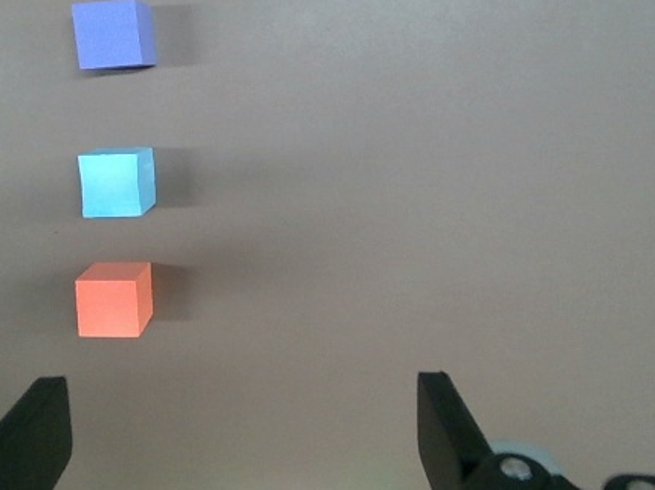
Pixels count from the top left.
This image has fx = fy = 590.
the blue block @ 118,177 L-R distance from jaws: left by 0.142 m
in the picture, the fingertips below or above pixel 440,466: above
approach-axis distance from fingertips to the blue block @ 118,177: 0.401 m
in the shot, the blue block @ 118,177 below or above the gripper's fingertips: above
